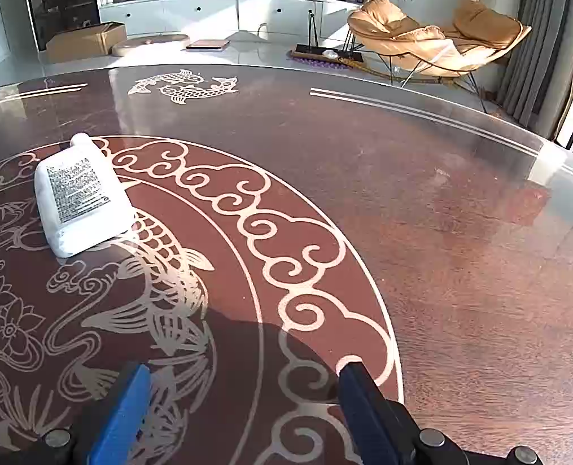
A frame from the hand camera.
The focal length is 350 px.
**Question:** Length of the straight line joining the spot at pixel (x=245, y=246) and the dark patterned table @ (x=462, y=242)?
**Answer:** Around 131 millimetres, point to point.

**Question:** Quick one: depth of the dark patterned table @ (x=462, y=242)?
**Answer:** Approximately 195 millimetres.

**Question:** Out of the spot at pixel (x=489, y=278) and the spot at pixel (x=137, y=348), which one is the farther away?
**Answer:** The spot at pixel (x=489, y=278) lies farther out.

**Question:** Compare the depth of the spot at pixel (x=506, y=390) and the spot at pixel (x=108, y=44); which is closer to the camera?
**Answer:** It's the spot at pixel (x=506, y=390).

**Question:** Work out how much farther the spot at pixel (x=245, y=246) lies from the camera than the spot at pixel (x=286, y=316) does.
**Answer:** The spot at pixel (x=245, y=246) sits 27 millimetres further back.

